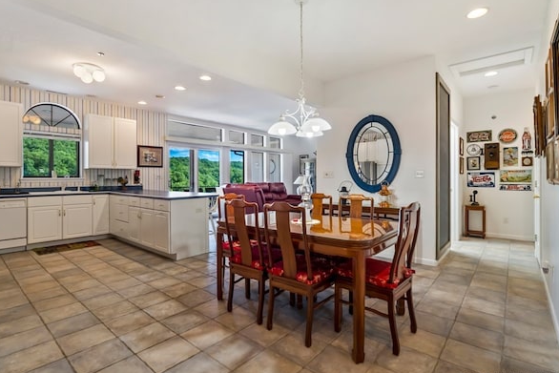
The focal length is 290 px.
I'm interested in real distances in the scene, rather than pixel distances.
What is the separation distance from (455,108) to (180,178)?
630 cm

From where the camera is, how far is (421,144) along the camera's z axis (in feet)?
12.7

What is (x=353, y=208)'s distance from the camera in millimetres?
3116

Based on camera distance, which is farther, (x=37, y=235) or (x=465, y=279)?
(x=37, y=235)

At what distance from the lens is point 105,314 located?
8.19 ft

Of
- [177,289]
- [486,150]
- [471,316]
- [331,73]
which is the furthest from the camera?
[486,150]

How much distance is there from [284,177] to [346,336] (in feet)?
27.1

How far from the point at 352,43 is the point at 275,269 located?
278 centimetres

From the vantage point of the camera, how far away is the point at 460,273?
11.6 ft

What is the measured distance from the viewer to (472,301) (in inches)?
107

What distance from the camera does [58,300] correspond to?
2.78 metres

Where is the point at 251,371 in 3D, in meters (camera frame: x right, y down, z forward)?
(-0.17, 1.12, 1.76)

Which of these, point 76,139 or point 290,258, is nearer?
point 290,258

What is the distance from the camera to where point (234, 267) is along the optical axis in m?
2.58

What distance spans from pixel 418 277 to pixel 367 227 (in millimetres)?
1551

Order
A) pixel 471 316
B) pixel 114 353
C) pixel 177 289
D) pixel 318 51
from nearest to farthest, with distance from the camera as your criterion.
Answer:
pixel 114 353
pixel 471 316
pixel 177 289
pixel 318 51

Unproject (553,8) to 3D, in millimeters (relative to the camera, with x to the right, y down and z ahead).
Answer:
(2312, -1504, 2407)

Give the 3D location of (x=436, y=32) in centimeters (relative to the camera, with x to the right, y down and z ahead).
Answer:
(172, -169, 314)

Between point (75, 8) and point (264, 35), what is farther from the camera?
point (264, 35)

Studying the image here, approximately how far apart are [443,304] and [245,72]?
10.9 ft

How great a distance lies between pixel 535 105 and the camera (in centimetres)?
310

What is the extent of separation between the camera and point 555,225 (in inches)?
86.9

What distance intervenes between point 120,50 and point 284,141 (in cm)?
719
